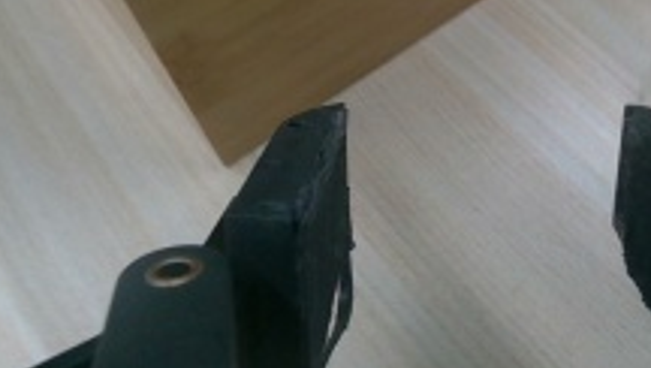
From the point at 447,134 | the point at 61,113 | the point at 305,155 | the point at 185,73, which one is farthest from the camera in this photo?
the point at 61,113

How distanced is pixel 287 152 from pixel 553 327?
0.259ft

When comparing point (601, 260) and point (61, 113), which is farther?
point (61, 113)

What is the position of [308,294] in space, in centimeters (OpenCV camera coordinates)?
(-0.1, 1.2, 7.2)

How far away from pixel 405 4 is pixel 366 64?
19 millimetres

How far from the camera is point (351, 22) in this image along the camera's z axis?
15.0cm

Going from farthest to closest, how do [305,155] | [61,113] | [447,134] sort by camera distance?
[61,113] → [447,134] → [305,155]

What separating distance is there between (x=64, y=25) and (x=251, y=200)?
0.14 meters

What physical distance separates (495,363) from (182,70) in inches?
3.34

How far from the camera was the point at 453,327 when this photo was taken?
0.14m

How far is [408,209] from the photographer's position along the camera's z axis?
0.495 ft

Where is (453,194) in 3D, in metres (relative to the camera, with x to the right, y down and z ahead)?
(0.030, 0.002, 0.151)

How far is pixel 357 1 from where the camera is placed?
5.71 inches

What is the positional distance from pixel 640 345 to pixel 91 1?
0.17m

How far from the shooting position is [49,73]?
18.6cm

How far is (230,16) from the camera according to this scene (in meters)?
0.13

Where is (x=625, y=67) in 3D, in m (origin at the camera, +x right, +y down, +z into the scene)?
(0.078, -0.030, 0.158)

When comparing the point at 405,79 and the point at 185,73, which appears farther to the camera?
the point at 405,79

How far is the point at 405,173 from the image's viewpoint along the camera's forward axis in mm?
155

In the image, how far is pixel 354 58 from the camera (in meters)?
0.16

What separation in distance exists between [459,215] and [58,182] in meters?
0.10

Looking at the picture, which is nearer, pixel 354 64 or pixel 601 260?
pixel 601 260

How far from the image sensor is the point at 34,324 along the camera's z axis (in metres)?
0.15
